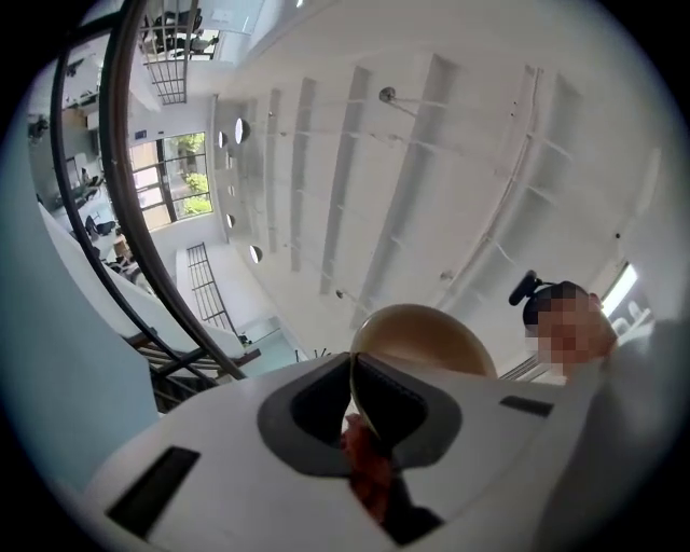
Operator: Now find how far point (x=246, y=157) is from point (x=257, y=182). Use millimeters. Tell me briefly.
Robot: Measured in 3D, the distance from point (x=257, y=182) to point (x=246, y=157) is 1147mm.
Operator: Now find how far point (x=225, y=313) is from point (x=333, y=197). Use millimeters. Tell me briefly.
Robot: Measured in 3D, the distance from point (x=333, y=197) to point (x=225, y=313) is 3990mm.
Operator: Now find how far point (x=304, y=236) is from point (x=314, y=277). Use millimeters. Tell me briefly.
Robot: Measured in 3D, the distance from point (x=314, y=277) to point (x=304, y=236) is 1207mm.
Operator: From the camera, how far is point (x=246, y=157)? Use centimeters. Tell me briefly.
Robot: Point (x=246, y=157) appears at a camera distance of 440.4cm.
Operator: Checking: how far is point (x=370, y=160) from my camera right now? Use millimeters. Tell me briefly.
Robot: The estimated depth of point (x=370, y=160) from the camera is 2312mm.
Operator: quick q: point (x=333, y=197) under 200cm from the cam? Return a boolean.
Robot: false
